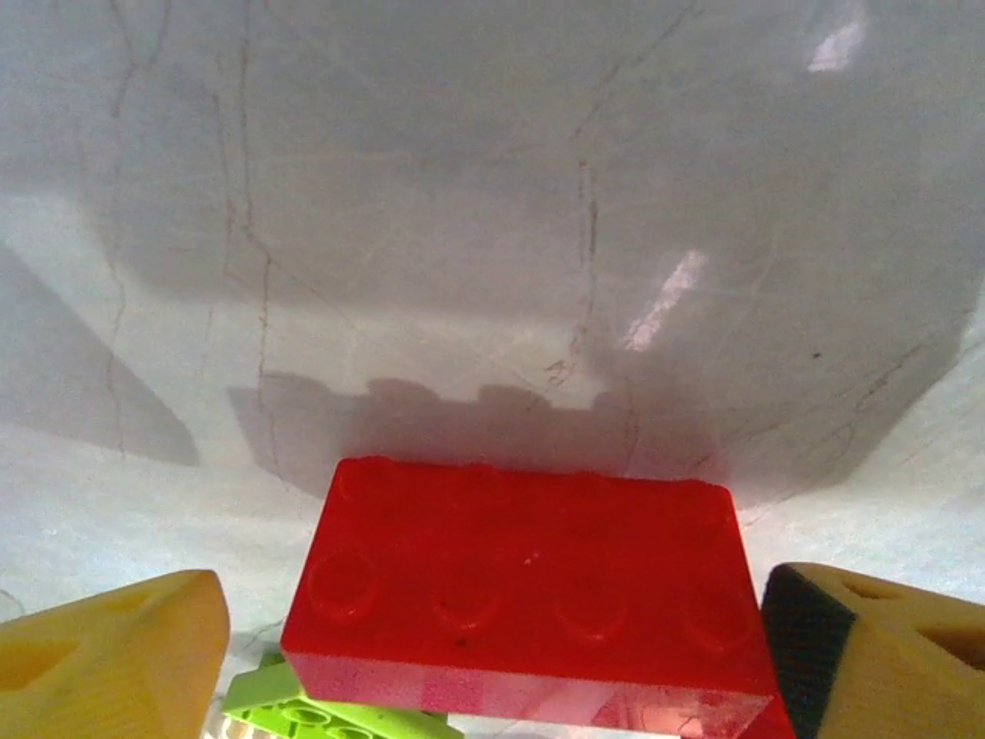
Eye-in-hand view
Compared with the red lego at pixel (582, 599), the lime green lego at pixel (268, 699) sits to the left in the photo.
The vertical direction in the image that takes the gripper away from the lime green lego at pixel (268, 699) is up.
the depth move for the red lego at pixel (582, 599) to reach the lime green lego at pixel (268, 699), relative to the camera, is farther
